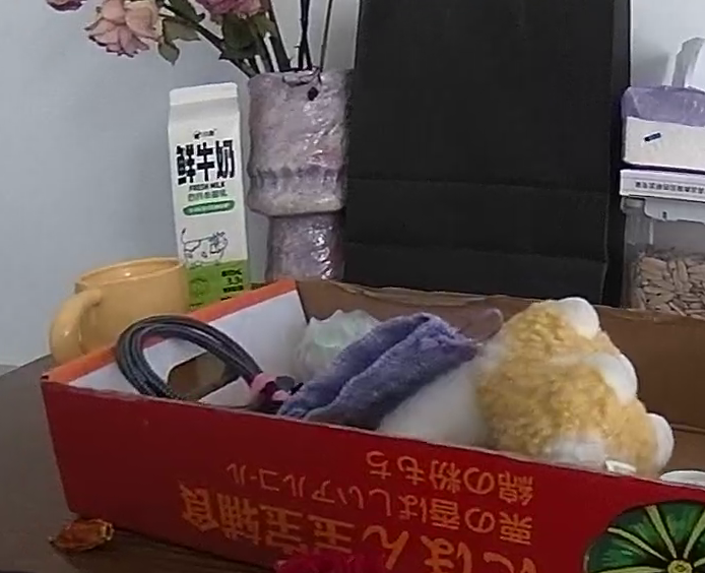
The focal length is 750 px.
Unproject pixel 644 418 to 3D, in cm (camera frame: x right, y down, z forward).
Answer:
(9.7, 4.2, 23.7)

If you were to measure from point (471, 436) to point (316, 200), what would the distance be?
1.662 feet

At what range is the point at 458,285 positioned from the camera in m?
0.702

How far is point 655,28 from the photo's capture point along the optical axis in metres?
0.680

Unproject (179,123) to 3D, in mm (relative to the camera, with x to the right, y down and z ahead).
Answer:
(-176, -171, 744)

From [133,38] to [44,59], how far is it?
1.478 ft

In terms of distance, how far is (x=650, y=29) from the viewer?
26.89 inches

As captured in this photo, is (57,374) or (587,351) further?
(57,374)

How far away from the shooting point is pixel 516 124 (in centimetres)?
65.6

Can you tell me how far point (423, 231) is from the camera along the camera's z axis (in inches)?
28.19

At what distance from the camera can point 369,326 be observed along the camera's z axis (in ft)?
1.541

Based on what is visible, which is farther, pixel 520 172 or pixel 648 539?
pixel 520 172

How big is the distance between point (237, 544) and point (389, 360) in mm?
98

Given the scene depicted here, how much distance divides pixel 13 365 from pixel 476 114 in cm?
92.5

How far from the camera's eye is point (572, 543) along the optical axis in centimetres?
22.1

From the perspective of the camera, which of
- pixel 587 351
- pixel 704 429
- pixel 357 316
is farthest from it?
pixel 357 316

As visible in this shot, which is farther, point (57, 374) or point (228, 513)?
point (57, 374)

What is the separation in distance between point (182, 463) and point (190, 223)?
19.24 inches

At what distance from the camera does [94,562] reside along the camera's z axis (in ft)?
1.019

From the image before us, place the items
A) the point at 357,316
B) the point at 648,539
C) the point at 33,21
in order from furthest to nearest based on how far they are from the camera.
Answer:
1. the point at 33,21
2. the point at 357,316
3. the point at 648,539

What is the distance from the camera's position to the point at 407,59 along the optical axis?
70.2 cm

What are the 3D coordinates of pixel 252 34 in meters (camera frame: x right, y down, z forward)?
(-0.109, -0.265, 0.751)

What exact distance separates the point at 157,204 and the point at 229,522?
768 millimetres
